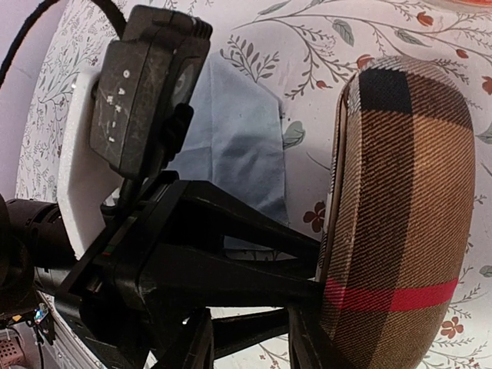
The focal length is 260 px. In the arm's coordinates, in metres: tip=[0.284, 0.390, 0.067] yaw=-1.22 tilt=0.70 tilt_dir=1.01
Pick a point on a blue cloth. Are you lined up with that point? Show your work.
Blue cloth: pixel (233, 150)
Where the gripper would land, going straight down: (266, 304)
Offset right in the image ≈ -0.037 m
Offset up in the image ≈ 0.080 m
Image right, in the arm's axes = (cos(yaw), sin(yaw)) = (cos(-1.22), sin(-1.22)) = (0.344, -0.939)
Image up, in the arm's axes = (-sin(yaw), cos(yaw)) = (0.939, 0.344)
Move = offset right × image right + offset up × image up = -0.037 × (0.344, -0.939) + 0.080 × (0.939, 0.344) = (0.062, 0.062) m
Goal = tip + move = (0.284, 0.390) + (0.062, 0.062) = (0.346, 0.452) m
Length of the move = √(0.062² + 0.062²) = 0.088 m
Lined up (within 0.02 m)? 0.088 ≥ 0.02, so no
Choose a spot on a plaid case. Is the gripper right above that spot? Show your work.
Plaid case: pixel (390, 263)
Where the gripper would land, going straight down: (266, 304)
Offset right in the image ≈ 0.051 m
Offset up in the image ≈ 0.023 m
Image right, in the arm's axes = (cos(yaw), sin(yaw)) = (cos(-1.22), sin(-1.22)) = (0.344, -0.939)
Image up, in the arm's axes = (-sin(yaw), cos(yaw)) = (0.939, 0.344)
Move = offset right × image right + offset up × image up = 0.051 × (0.344, -0.939) + 0.023 × (0.939, 0.344) = (0.039, -0.040) m
Goal = tip + move = (0.284, 0.390) + (0.039, -0.040) = (0.323, 0.350) m
Length of the move = √(0.039² + (-0.040)²) = 0.056 m
Lined up (within 0.02 m)? 0.056 ≥ 0.02, so no
